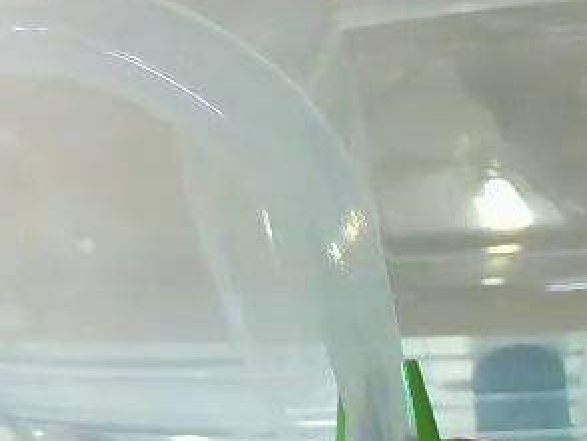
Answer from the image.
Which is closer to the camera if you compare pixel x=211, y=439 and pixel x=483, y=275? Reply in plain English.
Pixel x=211, y=439 is closer to the camera.
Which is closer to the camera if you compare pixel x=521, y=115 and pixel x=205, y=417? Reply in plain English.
Pixel x=205, y=417 is closer to the camera.
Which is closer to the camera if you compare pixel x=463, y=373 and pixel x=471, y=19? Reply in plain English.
Pixel x=471, y=19 is closer to the camera.
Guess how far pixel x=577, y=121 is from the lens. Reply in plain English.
That's 31.7 cm.
